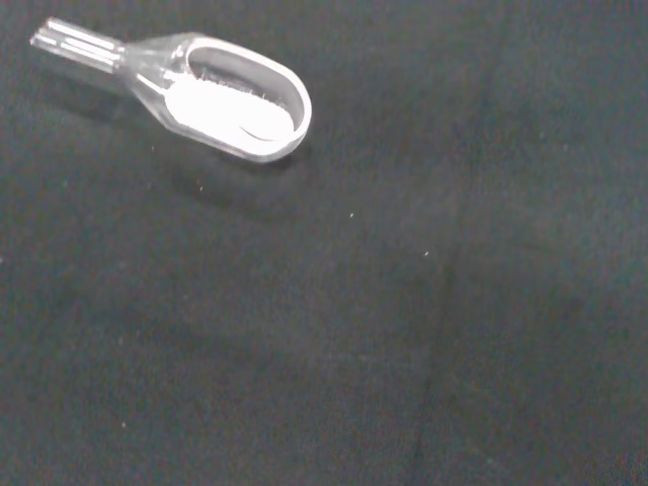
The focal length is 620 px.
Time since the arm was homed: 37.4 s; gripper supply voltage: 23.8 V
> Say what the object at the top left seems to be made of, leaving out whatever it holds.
Clear glass or plastic
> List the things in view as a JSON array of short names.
["clear weighing funnel", "white powder", "dark surface"]
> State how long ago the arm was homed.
The arm was homed 37.4 s ago.
> Pick the nearer of the spot at x=513, y=51 and the spot at x=614, y=264. Tell me briefly.
Looks like the spot at x=614, y=264.
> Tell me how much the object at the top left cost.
I can't tell its price from a photo.
